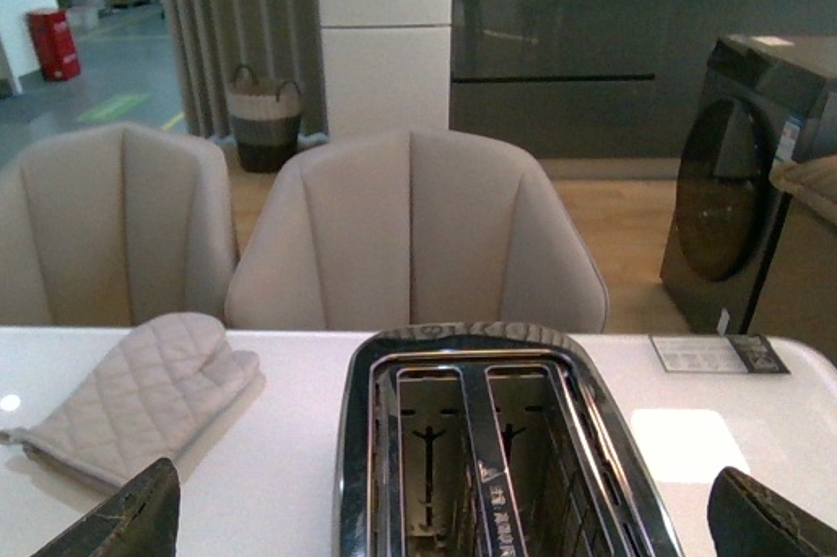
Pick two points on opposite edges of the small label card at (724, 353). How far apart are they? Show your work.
True size ≈ 13.2 cm
Edges: (658, 352), (775, 355)
Apparent size = √((775 - 658)² + (355 - 352)²) = 117 px
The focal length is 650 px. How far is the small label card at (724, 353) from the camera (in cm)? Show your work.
Distance = focal length × true size / apparent size = 650 × 13.2 / 117 = 73.3 cm
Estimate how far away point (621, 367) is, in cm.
72.6
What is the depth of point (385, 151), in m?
0.921
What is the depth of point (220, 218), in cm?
92.1
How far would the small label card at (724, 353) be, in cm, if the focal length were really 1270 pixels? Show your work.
Distance = focal length × true size / apparent size = 1270 × 13.2 / 117 = 143.3 cm
